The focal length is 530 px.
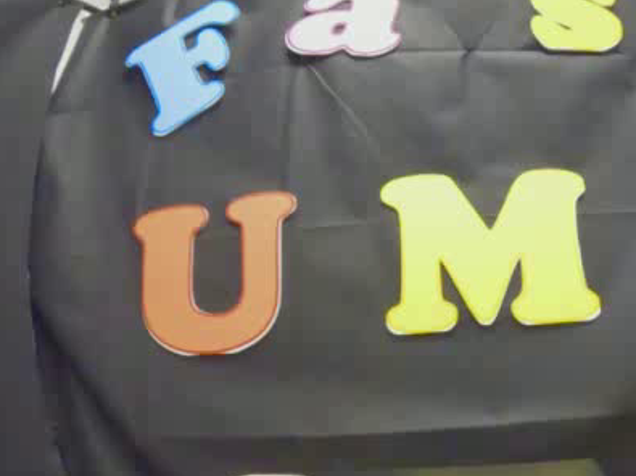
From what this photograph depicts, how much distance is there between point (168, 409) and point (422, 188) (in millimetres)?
605

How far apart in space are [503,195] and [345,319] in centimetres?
35.1

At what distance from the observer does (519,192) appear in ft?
2.775

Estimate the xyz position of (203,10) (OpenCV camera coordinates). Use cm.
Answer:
(-32.2, -63.5, 114.2)

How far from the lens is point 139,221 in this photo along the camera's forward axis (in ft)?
3.218

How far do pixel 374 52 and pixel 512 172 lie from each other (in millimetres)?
397

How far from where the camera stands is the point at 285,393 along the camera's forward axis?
80.5cm

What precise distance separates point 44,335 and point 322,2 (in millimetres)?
938

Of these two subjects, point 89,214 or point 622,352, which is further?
point 89,214

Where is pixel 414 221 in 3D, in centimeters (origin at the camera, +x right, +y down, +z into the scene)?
(15.7, -3.3, 86.5)

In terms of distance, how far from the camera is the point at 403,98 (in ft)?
3.088

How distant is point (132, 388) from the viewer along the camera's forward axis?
0.874 metres

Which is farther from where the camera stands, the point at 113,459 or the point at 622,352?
the point at 113,459

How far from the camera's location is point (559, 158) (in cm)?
85.2

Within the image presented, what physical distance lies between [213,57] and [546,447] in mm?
1083

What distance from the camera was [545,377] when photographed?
2.341 feet

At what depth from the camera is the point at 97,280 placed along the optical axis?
96.1 centimetres

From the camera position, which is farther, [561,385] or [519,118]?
[519,118]

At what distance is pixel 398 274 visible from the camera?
836 millimetres

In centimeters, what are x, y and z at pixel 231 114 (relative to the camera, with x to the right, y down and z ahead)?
(-18.4, -28.1, 101.7)

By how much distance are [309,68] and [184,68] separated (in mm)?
294
